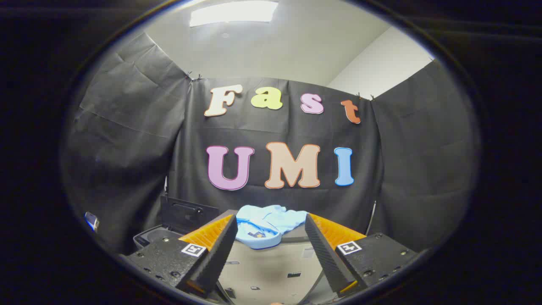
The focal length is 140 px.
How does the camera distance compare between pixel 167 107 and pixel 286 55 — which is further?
pixel 286 55

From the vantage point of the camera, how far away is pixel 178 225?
47.7 centimetres

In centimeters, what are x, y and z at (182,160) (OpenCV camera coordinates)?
(-57.7, 1.8, 73.9)

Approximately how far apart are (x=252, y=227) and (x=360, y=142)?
3.211 ft

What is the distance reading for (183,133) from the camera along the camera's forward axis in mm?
760

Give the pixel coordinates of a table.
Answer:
(271, 267)

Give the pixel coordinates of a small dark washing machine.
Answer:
[156,235]

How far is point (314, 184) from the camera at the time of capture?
31.00 inches

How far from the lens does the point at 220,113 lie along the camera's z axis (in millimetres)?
832

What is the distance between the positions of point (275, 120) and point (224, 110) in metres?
0.354

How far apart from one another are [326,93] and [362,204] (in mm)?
1023

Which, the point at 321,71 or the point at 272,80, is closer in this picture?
the point at 272,80

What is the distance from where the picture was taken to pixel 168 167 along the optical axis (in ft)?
2.234

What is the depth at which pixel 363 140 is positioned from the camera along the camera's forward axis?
902 mm

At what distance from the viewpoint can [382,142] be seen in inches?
34.83

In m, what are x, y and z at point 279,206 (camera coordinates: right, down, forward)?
(0.019, 0.221, 0.520)

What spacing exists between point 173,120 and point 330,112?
109.9cm

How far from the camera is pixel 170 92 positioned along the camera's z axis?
65.4 centimetres

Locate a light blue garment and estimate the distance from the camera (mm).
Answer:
(264, 228), 291 mm

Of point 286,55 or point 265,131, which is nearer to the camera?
point 265,131
